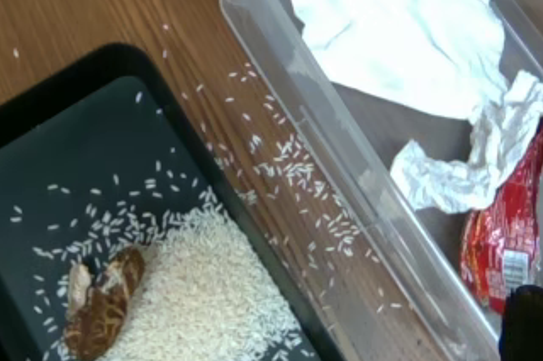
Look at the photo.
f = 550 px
Tell me whether the black tray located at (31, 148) is left or right of the end effector. Answer: left
Please estimate how far the black tray lies ahead of the gripper tips along its pointing axis. Answer: about 10.3 inches
